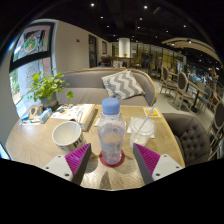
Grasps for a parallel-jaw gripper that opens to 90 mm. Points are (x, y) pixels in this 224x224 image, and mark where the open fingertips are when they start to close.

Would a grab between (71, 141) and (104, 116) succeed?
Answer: No

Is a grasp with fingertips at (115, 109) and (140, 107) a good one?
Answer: No

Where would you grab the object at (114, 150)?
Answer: [[95, 118], [126, 118]]

